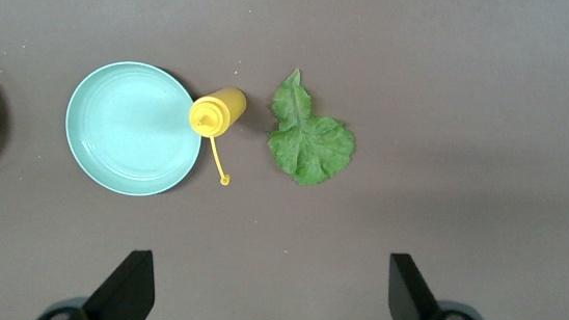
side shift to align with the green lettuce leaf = Right 0.030 metres
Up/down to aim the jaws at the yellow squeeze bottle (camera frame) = Up
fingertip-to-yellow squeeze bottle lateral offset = Left 0.083 metres
